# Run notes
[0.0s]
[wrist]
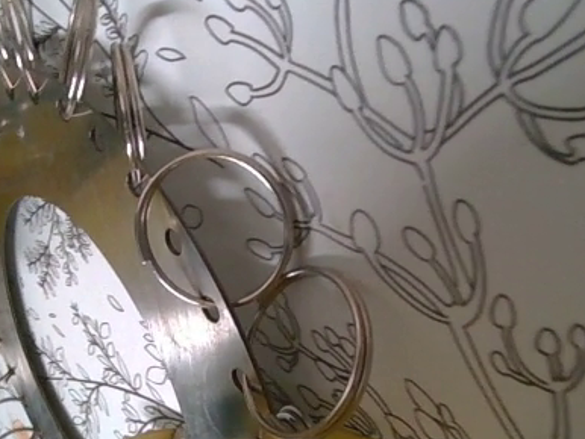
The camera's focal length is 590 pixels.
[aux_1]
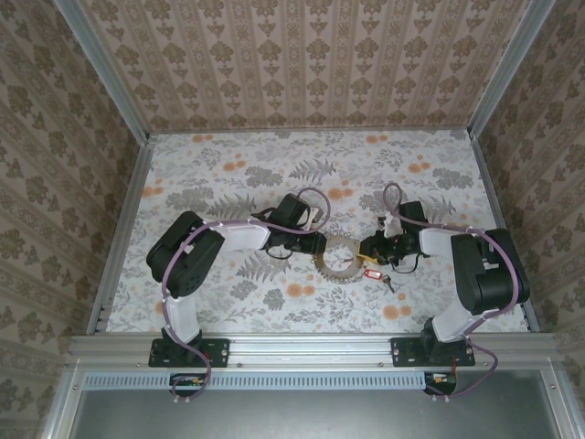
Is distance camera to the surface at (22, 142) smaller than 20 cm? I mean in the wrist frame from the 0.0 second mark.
Yes
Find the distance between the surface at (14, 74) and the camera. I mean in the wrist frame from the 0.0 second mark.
12.5 cm
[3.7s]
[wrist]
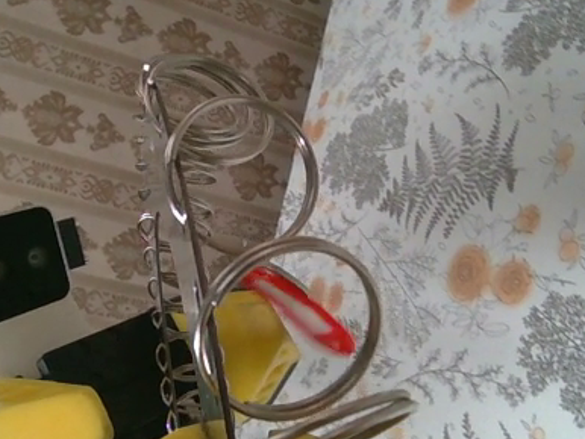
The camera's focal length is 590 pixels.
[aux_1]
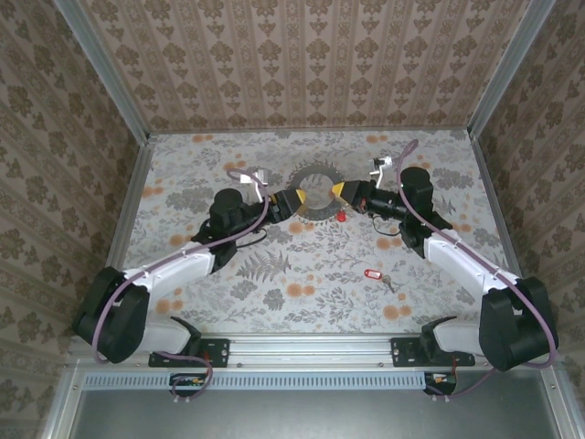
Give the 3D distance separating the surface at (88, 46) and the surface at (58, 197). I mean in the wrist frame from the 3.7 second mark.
19.4 cm
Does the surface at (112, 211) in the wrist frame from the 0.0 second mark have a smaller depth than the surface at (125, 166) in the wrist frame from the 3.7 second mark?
Yes
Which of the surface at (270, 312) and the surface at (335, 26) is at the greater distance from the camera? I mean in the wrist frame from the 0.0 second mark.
The surface at (270, 312)
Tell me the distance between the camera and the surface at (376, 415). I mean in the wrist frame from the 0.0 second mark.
8.3 cm
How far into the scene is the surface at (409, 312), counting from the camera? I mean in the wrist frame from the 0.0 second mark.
7.4 cm
